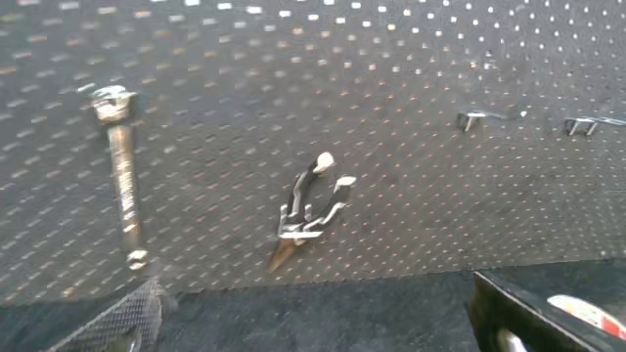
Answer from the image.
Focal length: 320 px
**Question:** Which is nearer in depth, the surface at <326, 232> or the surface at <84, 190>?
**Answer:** When the surface at <326, 232> and the surface at <84, 190> are compared by distance to the camera, the closer is the surface at <84, 190>.

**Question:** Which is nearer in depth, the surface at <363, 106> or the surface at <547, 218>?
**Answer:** When the surface at <363, 106> and the surface at <547, 218> are compared by distance to the camera, the closer is the surface at <363, 106>.

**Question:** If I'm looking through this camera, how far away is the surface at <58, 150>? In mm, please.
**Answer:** The distance from the camera to the surface at <58, 150> is 282 mm.

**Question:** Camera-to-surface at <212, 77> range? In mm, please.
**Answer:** Seen from the camera, the surface at <212, 77> lies at a depth of 286 mm.

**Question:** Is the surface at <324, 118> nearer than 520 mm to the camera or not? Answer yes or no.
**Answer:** yes

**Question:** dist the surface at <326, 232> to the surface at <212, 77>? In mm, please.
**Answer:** The actual distance between the surface at <326, 232> and the surface at <212, 77> is close to 214 mm.

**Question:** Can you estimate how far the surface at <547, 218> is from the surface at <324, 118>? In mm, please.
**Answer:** The distance separating the surface at <324, 118> and the surface at <547, 218> is roughly 378 mm.

